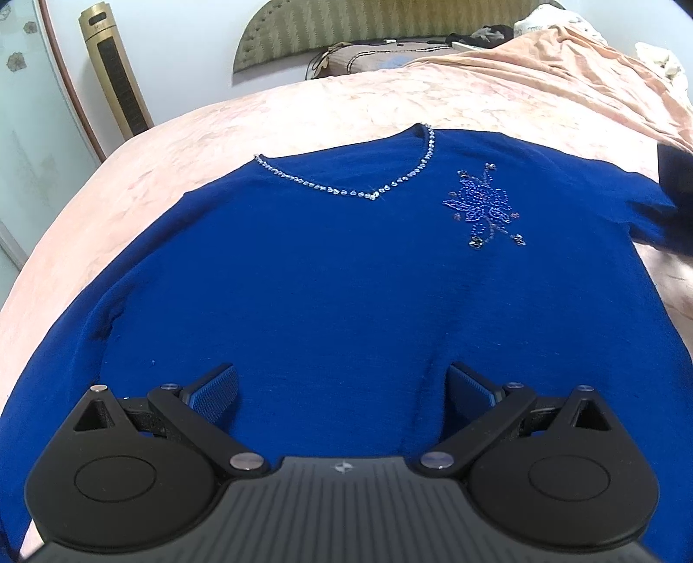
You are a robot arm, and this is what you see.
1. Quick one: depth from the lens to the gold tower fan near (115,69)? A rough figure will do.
roughly 29 in
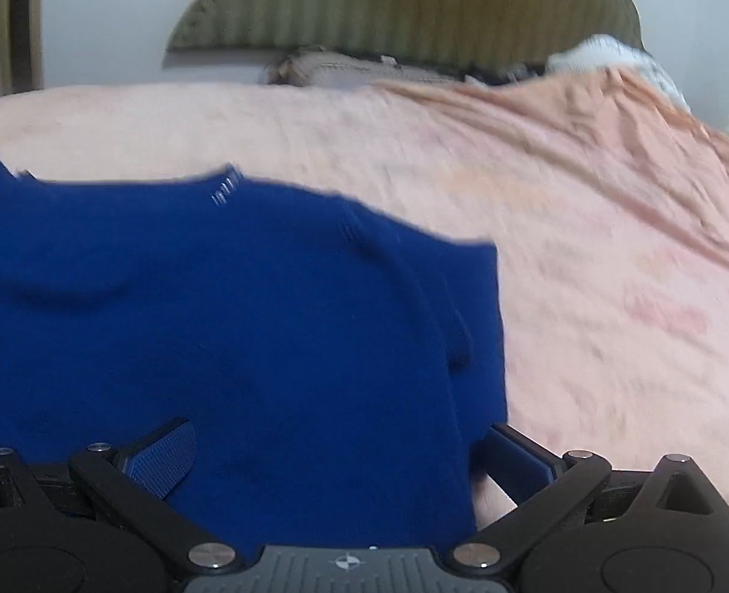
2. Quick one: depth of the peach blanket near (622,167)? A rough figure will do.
roughly 19 in
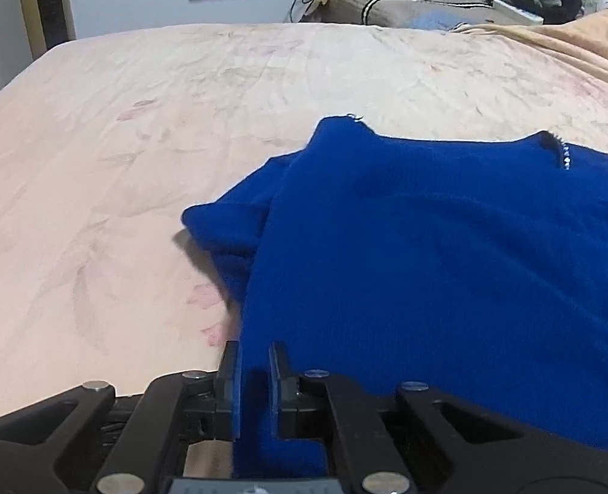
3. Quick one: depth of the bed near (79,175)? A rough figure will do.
roughly 12 in
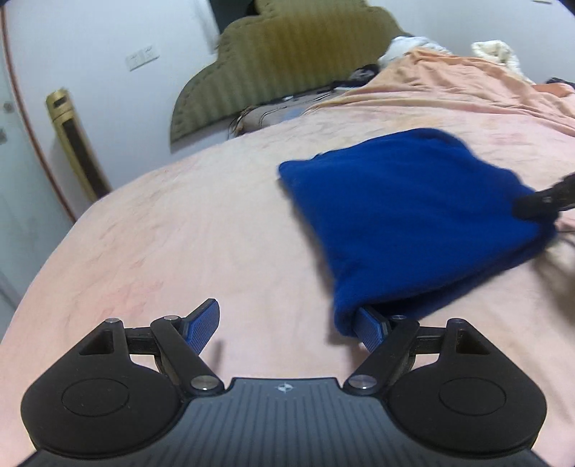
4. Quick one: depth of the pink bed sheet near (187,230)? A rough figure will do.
roughly 13 in
